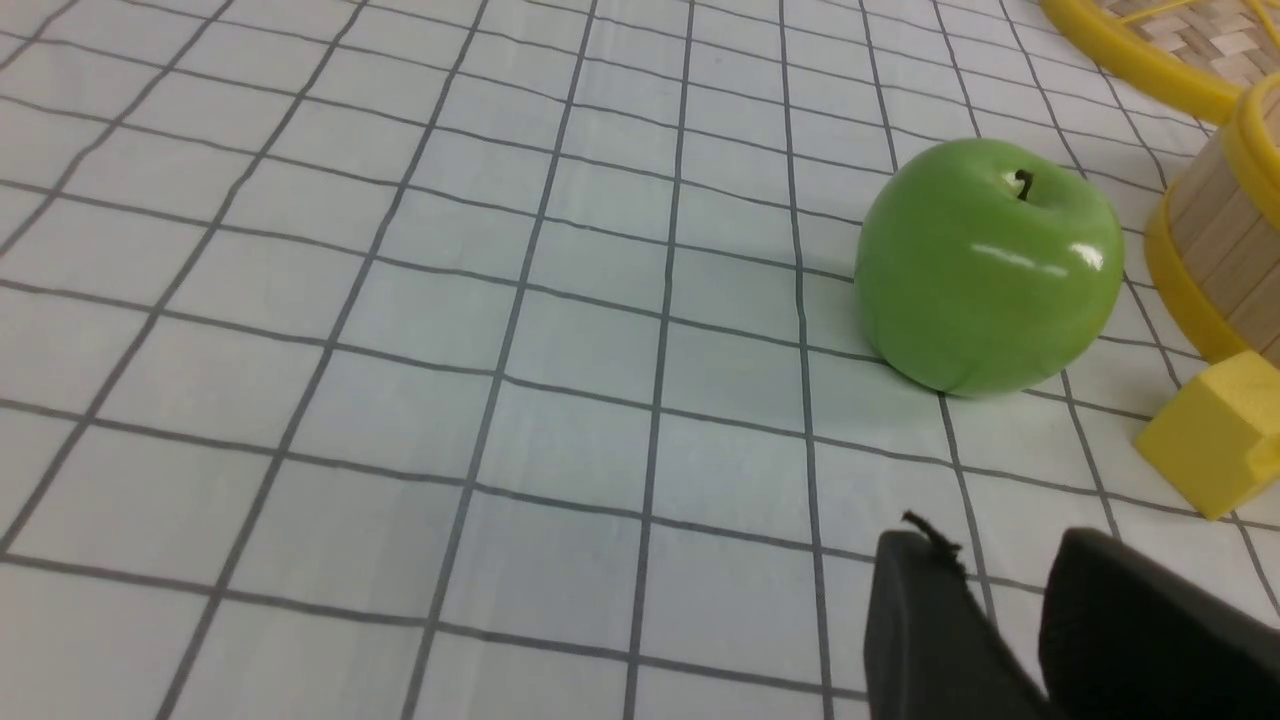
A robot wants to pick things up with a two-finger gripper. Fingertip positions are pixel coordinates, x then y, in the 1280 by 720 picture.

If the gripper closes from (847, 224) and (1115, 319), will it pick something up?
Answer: Yes

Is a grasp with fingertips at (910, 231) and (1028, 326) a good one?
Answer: No

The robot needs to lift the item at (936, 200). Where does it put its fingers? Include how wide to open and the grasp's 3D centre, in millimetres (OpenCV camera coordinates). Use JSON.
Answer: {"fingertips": [[854, 204], [1115, 344]], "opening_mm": 90, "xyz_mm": [106, -31, 286]}

